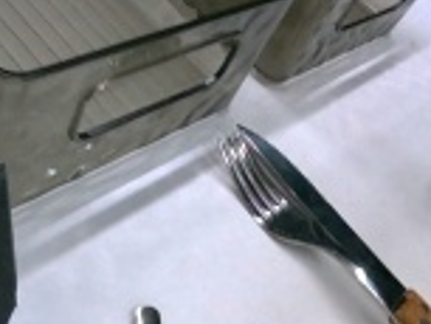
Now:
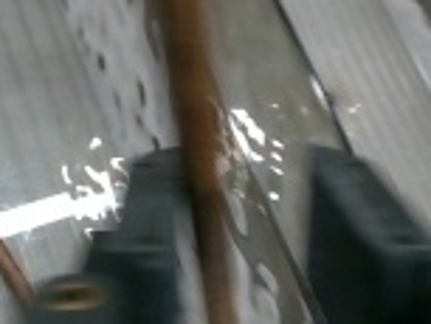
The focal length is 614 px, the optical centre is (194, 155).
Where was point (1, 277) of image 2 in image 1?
out of view
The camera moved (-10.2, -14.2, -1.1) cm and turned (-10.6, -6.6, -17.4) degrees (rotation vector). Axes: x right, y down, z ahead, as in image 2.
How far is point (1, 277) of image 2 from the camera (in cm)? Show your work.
Match in image 1: out of view, so can't triangulate
Depth: about 20.6 cm
